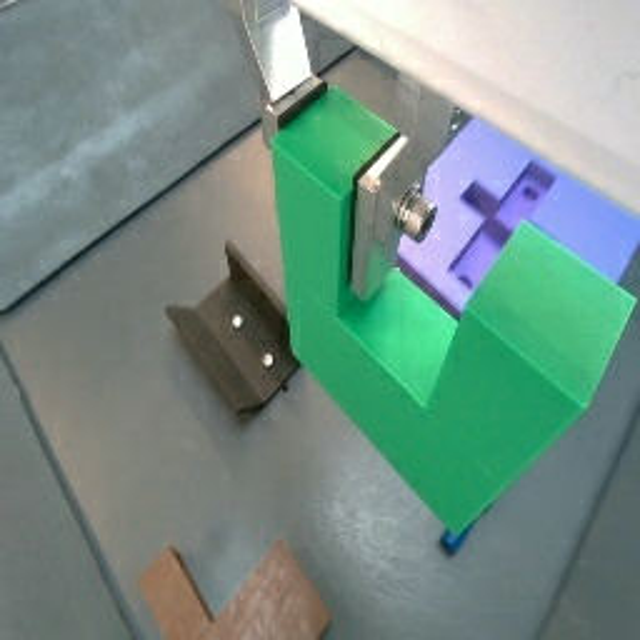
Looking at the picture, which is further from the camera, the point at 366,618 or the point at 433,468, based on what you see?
the point at 366,618

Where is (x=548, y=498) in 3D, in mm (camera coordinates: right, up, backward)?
(221, -126, -362)

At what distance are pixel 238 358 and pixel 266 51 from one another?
1.045 feet

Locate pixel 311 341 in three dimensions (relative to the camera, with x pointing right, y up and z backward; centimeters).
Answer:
(-0.1, -0.7, -17.4)

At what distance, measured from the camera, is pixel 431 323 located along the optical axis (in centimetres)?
14.5

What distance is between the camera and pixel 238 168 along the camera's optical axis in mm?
541

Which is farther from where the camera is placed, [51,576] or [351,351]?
[51,576]

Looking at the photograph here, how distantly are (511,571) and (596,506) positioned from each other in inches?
3.87

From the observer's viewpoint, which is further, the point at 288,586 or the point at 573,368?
the point at 288,586

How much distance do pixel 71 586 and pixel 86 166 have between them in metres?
0.352

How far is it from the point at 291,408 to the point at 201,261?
0.184m

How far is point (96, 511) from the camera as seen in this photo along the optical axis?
1.168 ft

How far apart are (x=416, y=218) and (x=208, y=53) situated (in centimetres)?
52.5

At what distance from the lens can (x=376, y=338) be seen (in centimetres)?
14.3

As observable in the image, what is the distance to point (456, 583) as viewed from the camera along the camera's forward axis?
333 millimetres

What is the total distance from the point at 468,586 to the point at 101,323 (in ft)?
1.388

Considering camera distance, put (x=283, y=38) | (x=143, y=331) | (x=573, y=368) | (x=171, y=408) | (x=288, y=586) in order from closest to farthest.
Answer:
(x=573, y=368), (x=283, y=38), (x=288, y=586), (x=171, y=408), (x=143, y=331)

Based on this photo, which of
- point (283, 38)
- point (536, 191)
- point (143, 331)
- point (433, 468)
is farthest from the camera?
point (536, 191)

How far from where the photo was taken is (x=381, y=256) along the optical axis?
129 millimetres

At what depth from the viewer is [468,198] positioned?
1.552 feet

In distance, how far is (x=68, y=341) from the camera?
429 mm

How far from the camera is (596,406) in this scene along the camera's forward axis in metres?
0.399

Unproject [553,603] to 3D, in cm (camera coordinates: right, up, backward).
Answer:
(20.3, -18.0, -32.5)
